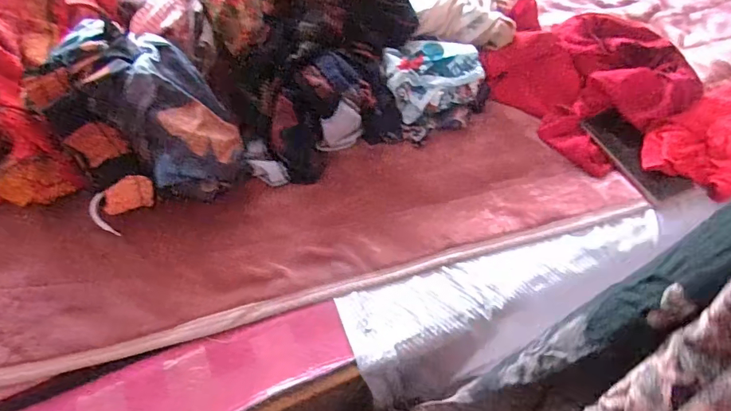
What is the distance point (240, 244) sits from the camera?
0.549m

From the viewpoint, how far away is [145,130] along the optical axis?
0.541 meters

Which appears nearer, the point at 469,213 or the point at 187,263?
the point at 187,263

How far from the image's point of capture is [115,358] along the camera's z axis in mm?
473

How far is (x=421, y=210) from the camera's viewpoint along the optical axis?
2.012ft

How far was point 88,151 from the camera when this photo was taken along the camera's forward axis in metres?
0.534

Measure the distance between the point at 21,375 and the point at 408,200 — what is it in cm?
45.9

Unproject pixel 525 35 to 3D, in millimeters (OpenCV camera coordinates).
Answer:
(259, -275, 749)

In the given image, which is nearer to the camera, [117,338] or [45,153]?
[117,338]

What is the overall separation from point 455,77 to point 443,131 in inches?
3.24

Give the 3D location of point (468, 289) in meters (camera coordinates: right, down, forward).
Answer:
(0.121, 0.099, 0.545)

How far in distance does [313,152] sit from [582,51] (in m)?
0.475

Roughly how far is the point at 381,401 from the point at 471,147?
14.43 inches

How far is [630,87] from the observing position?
702mm

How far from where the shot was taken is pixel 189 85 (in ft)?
1.882

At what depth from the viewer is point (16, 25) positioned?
0.599 meters

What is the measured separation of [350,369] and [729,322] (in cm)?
37.6

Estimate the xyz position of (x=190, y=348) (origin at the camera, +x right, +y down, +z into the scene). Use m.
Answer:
(-0.183, 0.149, 0.485)

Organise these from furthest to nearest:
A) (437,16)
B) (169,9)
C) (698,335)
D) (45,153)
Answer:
1. (437,16)
2. (169,9)
3. (45,153)
4. (698,335)

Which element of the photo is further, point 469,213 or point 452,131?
point 452,131

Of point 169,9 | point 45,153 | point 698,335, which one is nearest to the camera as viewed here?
point 698,335

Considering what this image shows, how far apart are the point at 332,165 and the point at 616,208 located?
1.274 ft

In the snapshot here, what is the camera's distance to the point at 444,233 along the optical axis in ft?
1.921
